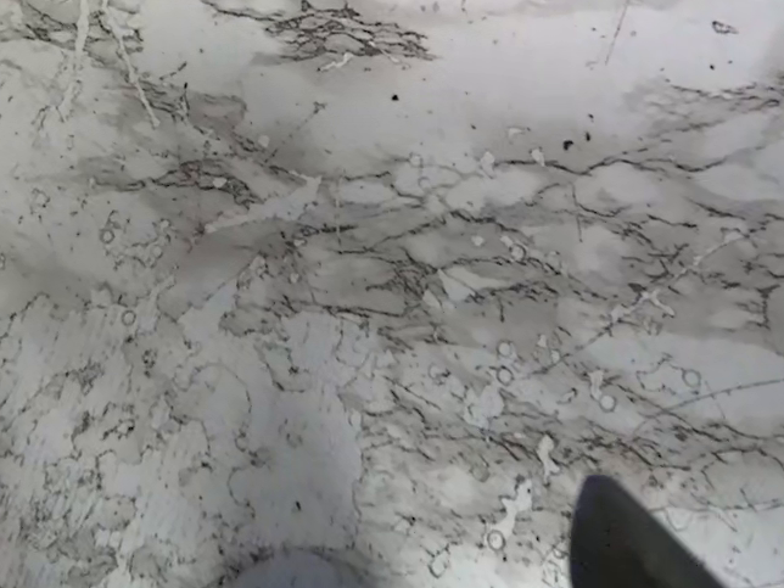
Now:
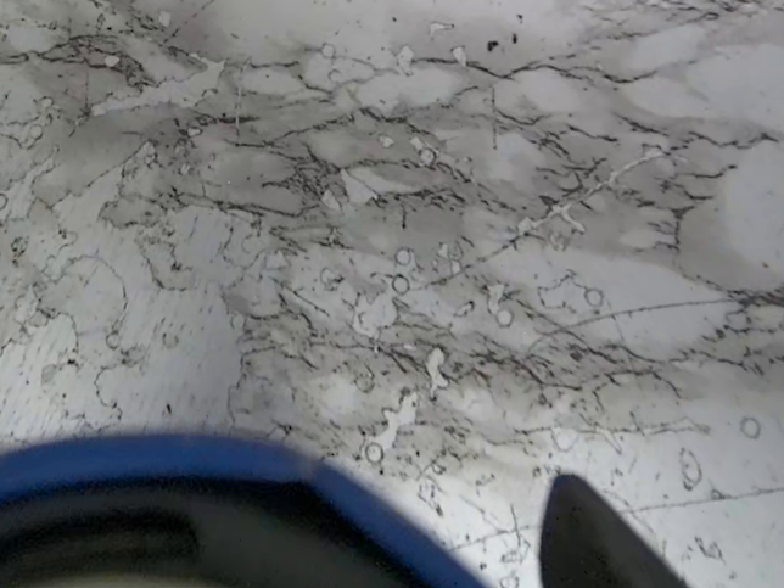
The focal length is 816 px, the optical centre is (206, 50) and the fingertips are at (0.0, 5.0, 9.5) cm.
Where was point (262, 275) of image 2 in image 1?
[374, 374]
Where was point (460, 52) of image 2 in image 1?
[538, 153]
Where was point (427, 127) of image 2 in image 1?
[515, 224]
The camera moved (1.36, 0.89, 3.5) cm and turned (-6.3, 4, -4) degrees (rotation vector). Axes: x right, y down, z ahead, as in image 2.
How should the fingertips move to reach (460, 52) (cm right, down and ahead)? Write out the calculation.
In image 1: (538, 153)
Lens distortion: small, but non-square pixels can throw off triangulation
Depth ~ 27.1 cm
Right of the camera = (x - centre x) * depth / focal length = (460 - 206) * 27.1 / 816 = 8.4 cm
Down from the camera = (y - centre y) * depth / focal length = (52 - 50) * 27.1 / 816 = 0.1 cm
Offset = (right, down, depth) - fingertips = (8.4, 0.1, 27.1) - (0.0, 5.0, 9.5) = (8.4, -4.9, 17.6) cm
Is that point where the fingertips would close? no
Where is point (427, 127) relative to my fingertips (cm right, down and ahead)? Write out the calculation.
In image 1: (515, 224)
Lens distortion: small, but non-square pixels can throw off triangulation
Depth ~ 26.5 cm
Right of the camera ~ 7.2 cm
Down from the camera ~ 2.3 cm
Offset = (right, down, depth) - fingertips = (7.2, 2.3, 26.5) - (0.0, 5.0, 9.5) = (7.2, -2.7, 17.0) cm
Is that point where the fingertips would close? no
